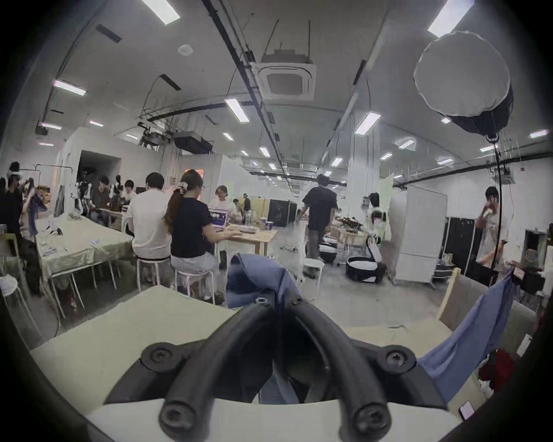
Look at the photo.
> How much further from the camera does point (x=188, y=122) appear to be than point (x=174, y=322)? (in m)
5.24 meters
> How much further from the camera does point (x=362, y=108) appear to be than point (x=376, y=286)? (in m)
1.92 meters
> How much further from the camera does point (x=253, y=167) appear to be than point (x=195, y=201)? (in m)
6.96 meters
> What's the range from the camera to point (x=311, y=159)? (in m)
8.05 meters
